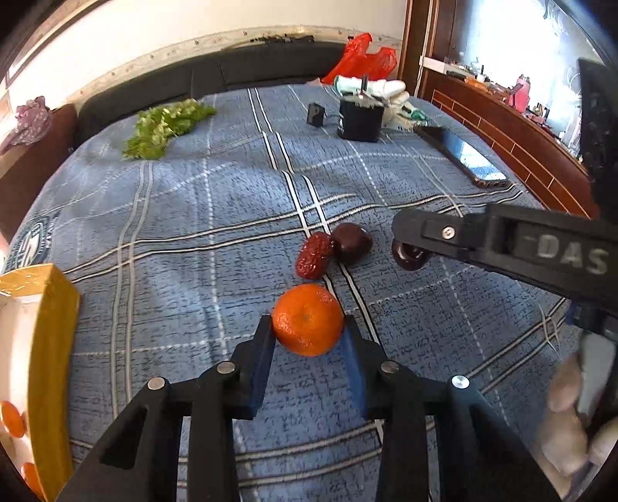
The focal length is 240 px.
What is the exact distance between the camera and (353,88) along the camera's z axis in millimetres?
253

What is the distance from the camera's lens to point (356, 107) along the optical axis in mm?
232

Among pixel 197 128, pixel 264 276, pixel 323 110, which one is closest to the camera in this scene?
pixel 264 276

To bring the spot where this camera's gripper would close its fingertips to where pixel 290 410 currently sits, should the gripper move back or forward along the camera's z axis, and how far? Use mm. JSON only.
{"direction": "back", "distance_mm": 27}

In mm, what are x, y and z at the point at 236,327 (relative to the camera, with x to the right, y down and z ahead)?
(-41, 39, 130)

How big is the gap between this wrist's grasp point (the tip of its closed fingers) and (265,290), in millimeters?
33

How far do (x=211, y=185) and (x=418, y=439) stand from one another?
0.222 metres

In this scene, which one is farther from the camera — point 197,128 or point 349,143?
point 197,128

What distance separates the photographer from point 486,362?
0.114 meters

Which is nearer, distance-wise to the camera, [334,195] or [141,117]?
[334,195]

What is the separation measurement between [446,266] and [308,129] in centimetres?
24.6

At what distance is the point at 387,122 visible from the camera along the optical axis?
0.301m

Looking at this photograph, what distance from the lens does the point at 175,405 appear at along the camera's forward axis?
6.0 centimetres

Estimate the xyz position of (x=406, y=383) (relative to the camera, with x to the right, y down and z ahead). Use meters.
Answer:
(0.033, 0.041, 0.066)

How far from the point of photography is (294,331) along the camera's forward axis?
0.346ft

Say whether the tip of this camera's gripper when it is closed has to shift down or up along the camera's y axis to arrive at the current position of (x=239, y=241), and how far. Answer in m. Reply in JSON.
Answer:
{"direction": "up", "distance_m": 0.048}

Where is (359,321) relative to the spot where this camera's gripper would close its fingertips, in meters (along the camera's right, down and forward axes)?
(0.031, 0.001, 0.004)

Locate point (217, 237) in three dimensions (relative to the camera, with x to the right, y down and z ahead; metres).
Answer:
(-0.067, -0.017, 0.168)

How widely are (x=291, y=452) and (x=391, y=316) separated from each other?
0.321 ft

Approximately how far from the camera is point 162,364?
0.111 metres

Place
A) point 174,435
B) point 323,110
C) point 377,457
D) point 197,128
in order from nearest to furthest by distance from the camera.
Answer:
point 174,435
point 377,457
point 323,110
point 197,128

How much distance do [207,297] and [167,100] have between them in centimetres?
136.4

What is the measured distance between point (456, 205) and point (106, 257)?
12.82 inches

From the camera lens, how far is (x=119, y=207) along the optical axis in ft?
0.614

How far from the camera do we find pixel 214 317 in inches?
5.18

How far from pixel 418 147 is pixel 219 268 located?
284 mm
